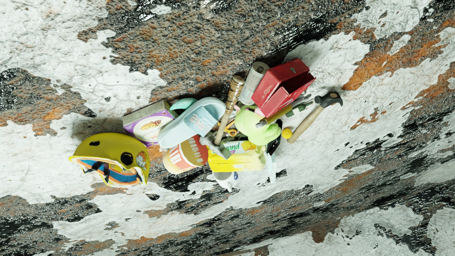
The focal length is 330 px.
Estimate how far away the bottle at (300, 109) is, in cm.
115.2
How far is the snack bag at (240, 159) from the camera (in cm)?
124.0
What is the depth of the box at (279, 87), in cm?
93.6
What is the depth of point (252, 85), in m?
0.93
